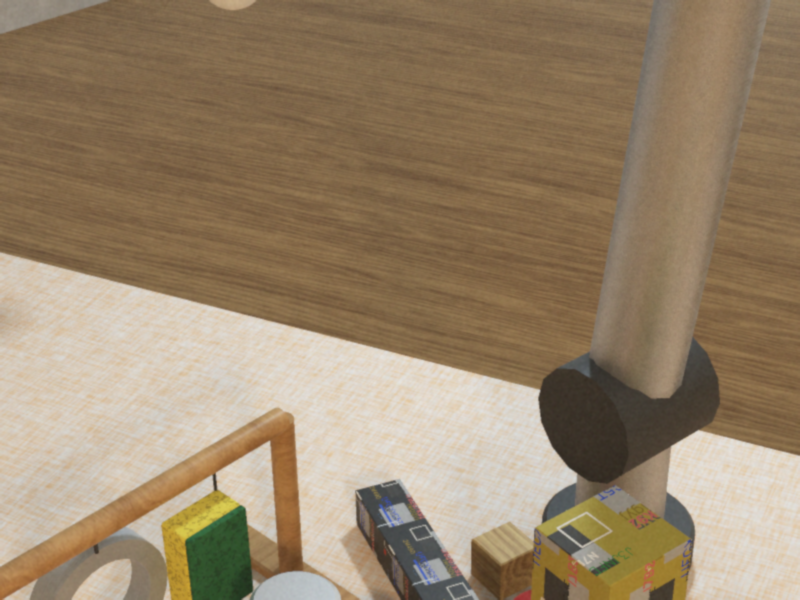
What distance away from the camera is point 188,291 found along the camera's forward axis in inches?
120.13

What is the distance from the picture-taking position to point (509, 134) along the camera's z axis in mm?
3694

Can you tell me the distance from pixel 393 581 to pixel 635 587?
1.083ft

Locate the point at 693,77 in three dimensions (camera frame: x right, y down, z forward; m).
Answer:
(0.193, -0.146, 0.958)

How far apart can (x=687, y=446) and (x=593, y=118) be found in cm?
247.7

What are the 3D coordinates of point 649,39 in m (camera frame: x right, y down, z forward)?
(0.167, -0.174, 0.977)

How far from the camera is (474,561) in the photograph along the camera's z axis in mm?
1219

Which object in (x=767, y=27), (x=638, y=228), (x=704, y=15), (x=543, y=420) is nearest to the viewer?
(x=704, y=15)

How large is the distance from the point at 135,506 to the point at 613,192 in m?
2.499

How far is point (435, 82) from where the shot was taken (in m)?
3.986

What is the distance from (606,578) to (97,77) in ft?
11.051

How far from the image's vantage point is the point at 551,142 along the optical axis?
3.651 meters

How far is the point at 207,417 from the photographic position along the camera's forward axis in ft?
4.692

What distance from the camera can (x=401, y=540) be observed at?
1.211 meters

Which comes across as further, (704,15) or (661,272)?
(661,272)

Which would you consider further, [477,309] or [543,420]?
[477,309]

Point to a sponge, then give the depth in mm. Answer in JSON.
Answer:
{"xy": [208, 550], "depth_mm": 1083}

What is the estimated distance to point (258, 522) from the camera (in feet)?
4.244
